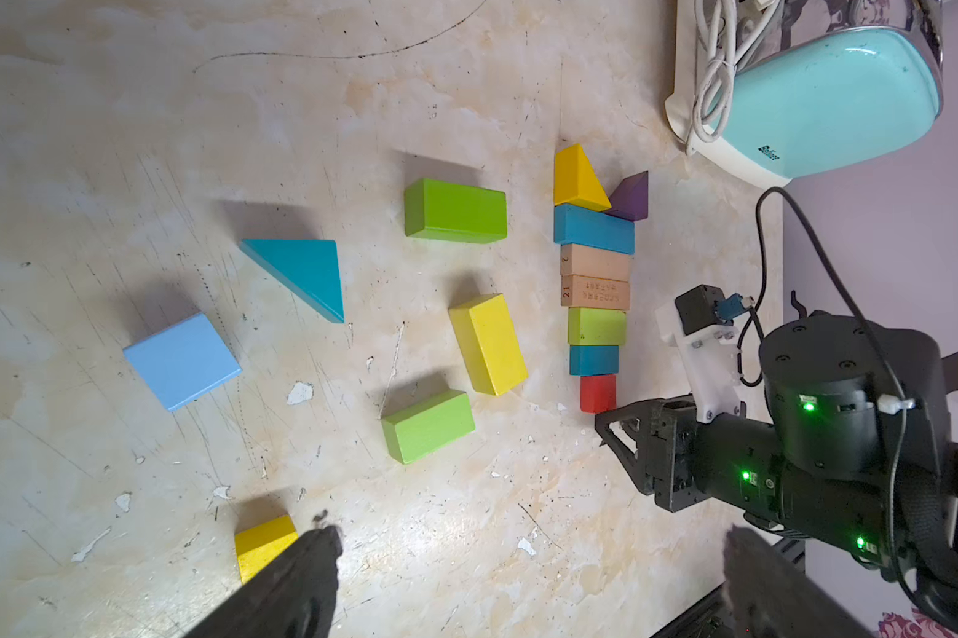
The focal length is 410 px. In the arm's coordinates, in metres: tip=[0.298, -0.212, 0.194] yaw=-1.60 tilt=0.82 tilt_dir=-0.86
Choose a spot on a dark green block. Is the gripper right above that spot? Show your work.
Dark green block: pixel (451, 211)
Spot straight below the gripper: (326, 429)
Error right in the image ≈ 0.061 m
Error up in the image ≈ 0.122 m
Image right, in the arm's axes = (cos(yaw), sin(yaw)) = (cos(-1.60), sin(-1.60)) = (-0.029, -1.000)
Image up, in the arm's axes = (-sin(yaw), cos(yaw)) = (1.000, -0.029)
Move = error right × image right + error up × image up = 0.061 × (-0.029, -1.000) + 0.122 × (1.000, -0.029) = (0.120, -0.065) m
Goal = tip + move = (0.298, -0.212) + (0.120, -0.065) = (0.418, -0.277) m
Length of the move = √(0.120² + (-0.065)²) = 0.136 m
Lined up (within 0.02 m)? 0.136 ≥ 0.02, so no
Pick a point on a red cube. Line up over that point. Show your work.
Red cube: pixel (599, 386)
Spot straight below the gripper: (326, 429)
Error right in the image ≈ 0.216 m
Error up in the image ≈ 0.010 m
Image right, in the arm's axes = (cos(yaw), sin(yaw)) = (cos(-1.60), sin(-1.60)) = (-0.029, -1.000)
Image up, in the arm's axes = (-sin(yaw), cos(yaw)) = (1.000, -0.029)
Move = error right × image right + error up × image up = 0.216 × (-0.029, -1.000) + 0.010 × (1.000, -0.029) = (0.004, -0.216) m
Goal = tip + move = (0.298, -0.212) + (0.004, -0.216) = (0.302, -0.428) m
Length of the move = √(0.004² + (-0.216)²) = 0.216 m
Lined up before the move (within 0.02 m)? 0.216 ≥ 0.02, so no
